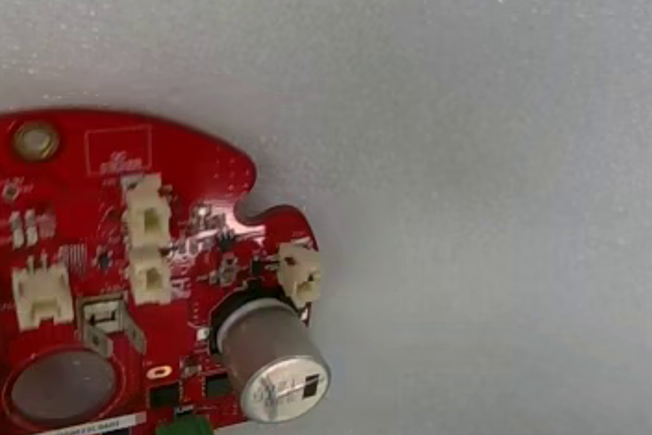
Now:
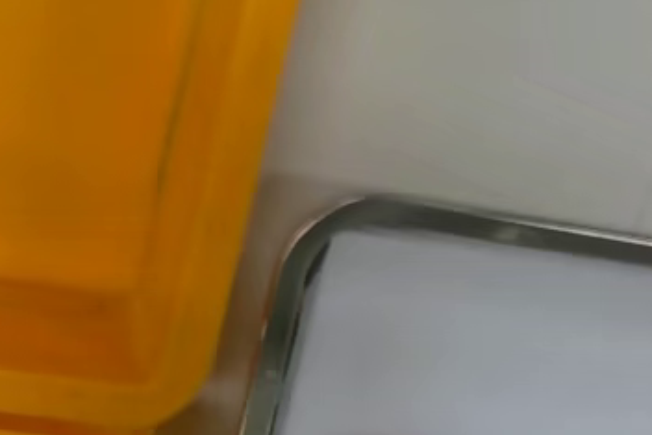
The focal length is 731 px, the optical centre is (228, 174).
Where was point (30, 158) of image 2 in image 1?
out of view
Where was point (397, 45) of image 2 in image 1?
out of view
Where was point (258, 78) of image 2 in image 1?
out of view
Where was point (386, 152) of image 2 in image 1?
out of view
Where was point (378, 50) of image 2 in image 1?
out of view
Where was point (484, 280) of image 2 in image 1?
out of view
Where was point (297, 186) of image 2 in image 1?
out of view
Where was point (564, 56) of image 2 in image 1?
out of view
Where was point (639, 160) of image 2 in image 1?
out of view
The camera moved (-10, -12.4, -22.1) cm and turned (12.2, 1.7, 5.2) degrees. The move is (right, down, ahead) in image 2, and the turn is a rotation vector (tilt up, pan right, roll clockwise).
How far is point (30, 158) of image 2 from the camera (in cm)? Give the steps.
Match in image 1: out of view, so can't triangulate
Depth ≈ 28.0 cm
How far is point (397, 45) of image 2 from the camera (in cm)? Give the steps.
Match in image 1: out of view, so can't triangulate
Depth ≈ 29.5 cm
